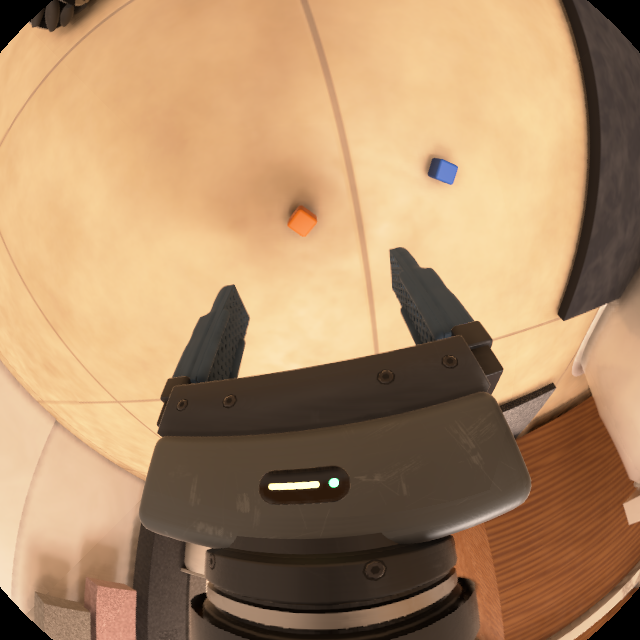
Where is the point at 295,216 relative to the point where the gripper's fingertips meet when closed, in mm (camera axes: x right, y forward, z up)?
(-19, 65, 74)

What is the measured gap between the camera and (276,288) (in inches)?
11.39

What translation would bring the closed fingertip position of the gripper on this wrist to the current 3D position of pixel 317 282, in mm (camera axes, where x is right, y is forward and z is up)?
(1, 135, 22)

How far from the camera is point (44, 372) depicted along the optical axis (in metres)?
0.393

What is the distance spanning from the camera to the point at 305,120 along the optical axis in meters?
0.178

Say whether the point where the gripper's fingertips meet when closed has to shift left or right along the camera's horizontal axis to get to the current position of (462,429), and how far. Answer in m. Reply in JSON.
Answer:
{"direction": "right", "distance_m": 0.034}

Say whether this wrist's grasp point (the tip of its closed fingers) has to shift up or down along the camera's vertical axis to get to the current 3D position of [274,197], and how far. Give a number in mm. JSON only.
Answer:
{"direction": "up", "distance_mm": 99}

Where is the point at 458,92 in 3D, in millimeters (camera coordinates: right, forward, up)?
(139, 150, 228)

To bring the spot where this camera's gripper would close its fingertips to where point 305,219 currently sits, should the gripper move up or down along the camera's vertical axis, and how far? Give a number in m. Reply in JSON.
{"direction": "up", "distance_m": 0.071}

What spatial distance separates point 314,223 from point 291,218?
0.072 ft

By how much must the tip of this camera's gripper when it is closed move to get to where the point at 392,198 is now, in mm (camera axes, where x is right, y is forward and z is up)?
(77, 76, 102)

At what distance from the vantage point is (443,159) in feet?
0.602

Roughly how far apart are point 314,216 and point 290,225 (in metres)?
0.025

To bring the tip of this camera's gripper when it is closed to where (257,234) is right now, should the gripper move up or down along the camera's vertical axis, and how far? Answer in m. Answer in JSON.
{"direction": "up", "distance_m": 0.068}

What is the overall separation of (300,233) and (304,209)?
0.024 meters

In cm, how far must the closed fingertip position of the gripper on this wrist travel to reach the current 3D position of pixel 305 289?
14.2

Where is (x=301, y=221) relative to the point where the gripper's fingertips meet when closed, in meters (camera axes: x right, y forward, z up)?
(-0.014, 0.068, 0.070)

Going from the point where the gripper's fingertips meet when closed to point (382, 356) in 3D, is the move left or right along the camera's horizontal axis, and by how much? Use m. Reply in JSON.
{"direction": "right", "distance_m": 0.020}

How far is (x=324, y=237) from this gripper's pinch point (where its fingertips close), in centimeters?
12.1

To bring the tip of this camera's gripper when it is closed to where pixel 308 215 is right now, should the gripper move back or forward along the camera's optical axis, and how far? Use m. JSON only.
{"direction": "forward", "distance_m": 0.066}
